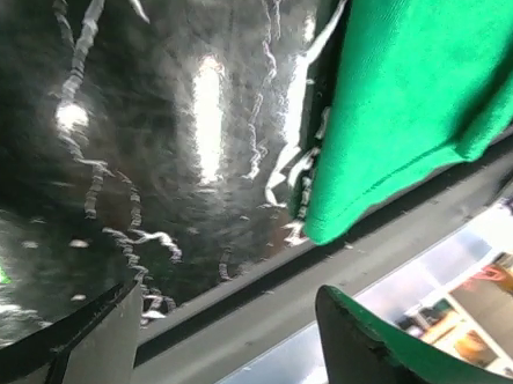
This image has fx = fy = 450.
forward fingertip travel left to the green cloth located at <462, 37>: 0.077 metres.
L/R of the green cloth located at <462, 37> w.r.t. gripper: Right.
